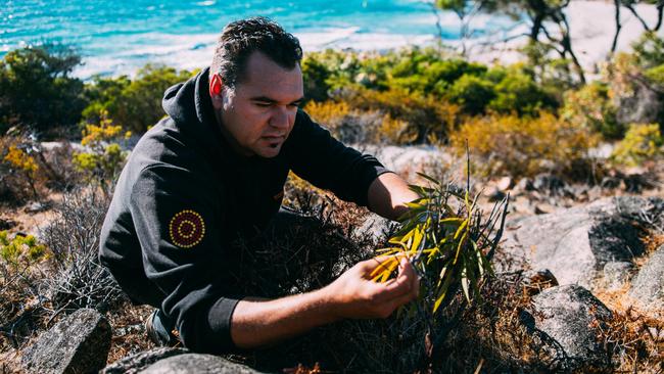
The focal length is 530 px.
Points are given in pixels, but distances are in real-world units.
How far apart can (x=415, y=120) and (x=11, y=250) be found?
7.39 meters

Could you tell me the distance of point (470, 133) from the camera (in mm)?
8125

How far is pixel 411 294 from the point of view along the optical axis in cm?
169

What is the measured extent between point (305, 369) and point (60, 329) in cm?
137

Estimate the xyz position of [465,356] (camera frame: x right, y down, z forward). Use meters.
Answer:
(0.55, 0.70, 2.21)

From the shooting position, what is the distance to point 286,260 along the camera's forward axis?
7.52 ft

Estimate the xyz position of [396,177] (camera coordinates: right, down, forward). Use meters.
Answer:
(0.33, -0.05, 2.69)

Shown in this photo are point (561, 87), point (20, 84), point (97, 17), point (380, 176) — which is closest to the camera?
point (380, 176)

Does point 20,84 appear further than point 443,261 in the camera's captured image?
Yes

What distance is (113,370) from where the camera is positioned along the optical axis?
5.89ft

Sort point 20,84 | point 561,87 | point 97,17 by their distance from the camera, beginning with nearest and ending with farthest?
point 97,17 → point 20,84 → point 561,87

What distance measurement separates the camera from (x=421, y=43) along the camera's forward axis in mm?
22578

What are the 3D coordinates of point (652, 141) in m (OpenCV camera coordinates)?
(4.87, -0.69, 8.09)

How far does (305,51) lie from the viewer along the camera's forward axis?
46.6 ft

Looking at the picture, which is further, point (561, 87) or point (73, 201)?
point (561, 87)

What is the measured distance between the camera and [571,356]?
8.24 ft

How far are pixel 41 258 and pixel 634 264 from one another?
4.18 metres

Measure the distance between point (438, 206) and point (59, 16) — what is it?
5876mm

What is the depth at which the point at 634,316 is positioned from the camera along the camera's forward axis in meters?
2.94

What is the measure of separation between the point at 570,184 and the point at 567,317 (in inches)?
212

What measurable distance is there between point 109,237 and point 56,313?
888mm

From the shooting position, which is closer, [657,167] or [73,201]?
[73,201]

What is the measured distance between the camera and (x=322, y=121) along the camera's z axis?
7.64m
